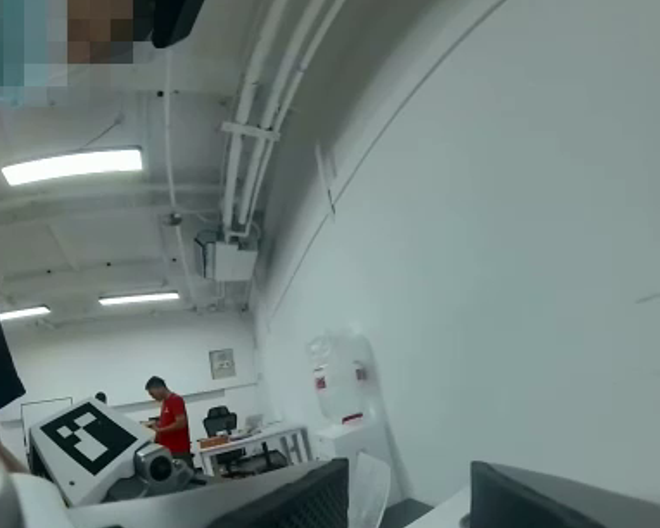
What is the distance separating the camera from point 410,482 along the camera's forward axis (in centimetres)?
86.5

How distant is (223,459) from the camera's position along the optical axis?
9.572 ft

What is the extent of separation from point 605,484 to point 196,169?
3457 mm

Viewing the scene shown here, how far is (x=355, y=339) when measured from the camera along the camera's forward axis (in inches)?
49.85

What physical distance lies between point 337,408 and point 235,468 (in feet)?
11.084

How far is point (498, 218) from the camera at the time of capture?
2.122ft

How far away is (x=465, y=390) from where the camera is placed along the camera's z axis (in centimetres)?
67.6

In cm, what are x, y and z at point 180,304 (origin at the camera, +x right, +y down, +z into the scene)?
(-276.5, 62.0, 479.0)

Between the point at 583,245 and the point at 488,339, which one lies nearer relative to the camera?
the point at 583,245

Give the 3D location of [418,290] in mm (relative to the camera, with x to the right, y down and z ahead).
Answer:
(326, 93, 933)

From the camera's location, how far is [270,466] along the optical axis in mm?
3160

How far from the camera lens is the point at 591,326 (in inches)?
14.53

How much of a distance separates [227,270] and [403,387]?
3097 millimetres

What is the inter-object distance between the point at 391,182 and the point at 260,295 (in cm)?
348.5

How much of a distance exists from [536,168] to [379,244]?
0.743 m

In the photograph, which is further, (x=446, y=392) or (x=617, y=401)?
(x=446, y=392)

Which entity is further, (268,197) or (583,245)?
(268,197)

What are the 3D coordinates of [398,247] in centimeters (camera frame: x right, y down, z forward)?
(27.5, -7.4, 107.2)

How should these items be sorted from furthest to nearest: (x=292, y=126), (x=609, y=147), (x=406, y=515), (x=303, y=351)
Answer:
(x=292, y=126) → (x=303, y=351) → (x=406, y=515) → (x=609, y=147)

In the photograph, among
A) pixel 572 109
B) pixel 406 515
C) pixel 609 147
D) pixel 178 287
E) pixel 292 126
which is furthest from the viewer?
pixel 178 287

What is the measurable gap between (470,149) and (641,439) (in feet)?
3.067

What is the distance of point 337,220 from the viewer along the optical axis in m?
1.644

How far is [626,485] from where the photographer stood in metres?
0.181
